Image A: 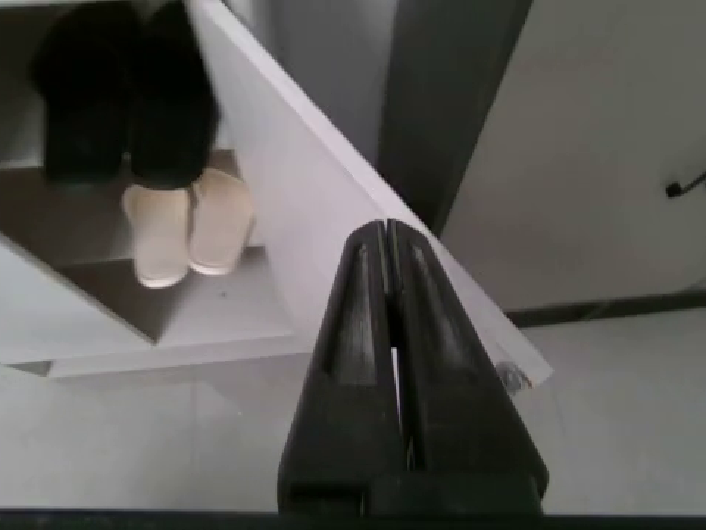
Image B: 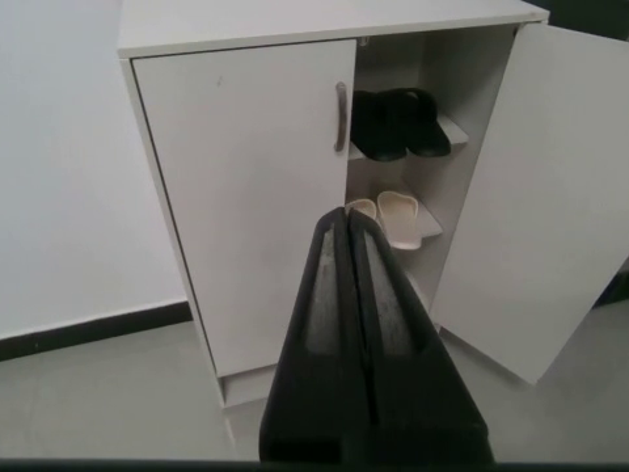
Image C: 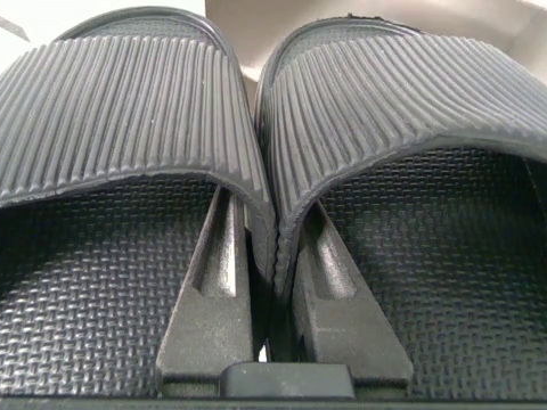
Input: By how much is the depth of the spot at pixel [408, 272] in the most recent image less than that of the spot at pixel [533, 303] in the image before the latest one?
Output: 59.8 centimetres
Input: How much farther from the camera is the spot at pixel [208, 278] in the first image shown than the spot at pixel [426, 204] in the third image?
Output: 74.7 centimetres
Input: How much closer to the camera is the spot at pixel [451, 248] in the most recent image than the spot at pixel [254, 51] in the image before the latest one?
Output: 31.1 centimetres
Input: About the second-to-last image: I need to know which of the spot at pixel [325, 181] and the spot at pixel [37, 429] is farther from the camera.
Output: the spot at pixel [37, 429]
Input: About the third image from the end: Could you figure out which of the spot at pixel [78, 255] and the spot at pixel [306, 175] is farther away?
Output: the spot at pixel [78, 255]
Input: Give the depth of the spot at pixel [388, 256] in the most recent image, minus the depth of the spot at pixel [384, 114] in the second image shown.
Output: -59.5 centimetres
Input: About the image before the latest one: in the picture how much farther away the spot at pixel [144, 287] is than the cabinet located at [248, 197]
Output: 42.5 centimetres
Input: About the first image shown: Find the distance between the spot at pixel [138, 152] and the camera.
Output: 45.5 centimetres
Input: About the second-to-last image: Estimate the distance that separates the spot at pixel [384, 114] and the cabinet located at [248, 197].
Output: 30.2 centimetres
